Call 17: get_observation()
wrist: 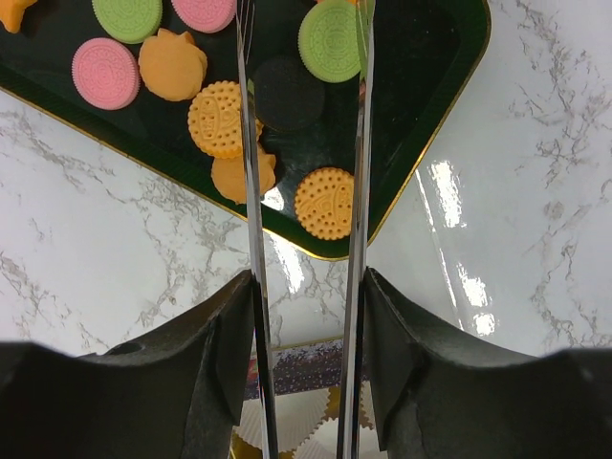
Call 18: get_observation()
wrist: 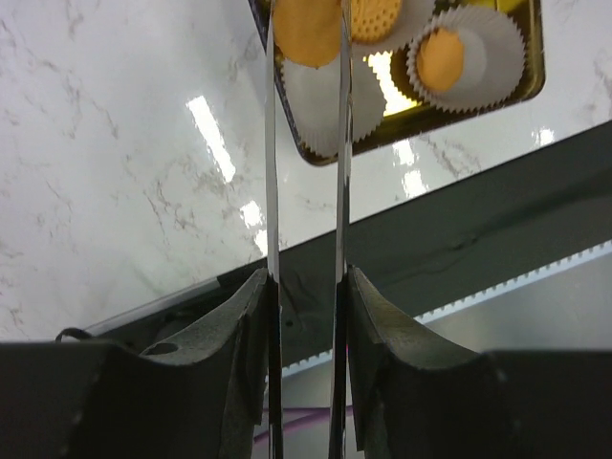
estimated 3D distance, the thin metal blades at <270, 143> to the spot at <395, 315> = 8 inches
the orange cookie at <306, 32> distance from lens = 8 inches
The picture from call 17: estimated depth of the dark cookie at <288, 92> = 9 inches
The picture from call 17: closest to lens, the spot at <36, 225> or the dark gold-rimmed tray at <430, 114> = The dark gold-rimmed tray at <430, 114>
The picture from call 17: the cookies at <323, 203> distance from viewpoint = 10 inches
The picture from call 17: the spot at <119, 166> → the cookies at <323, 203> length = 6 inches
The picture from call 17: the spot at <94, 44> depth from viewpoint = 9 inches
